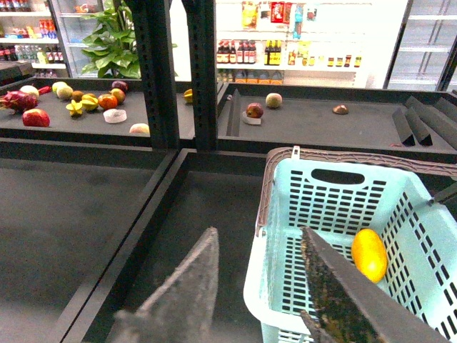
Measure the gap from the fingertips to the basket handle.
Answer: 36.1 cm
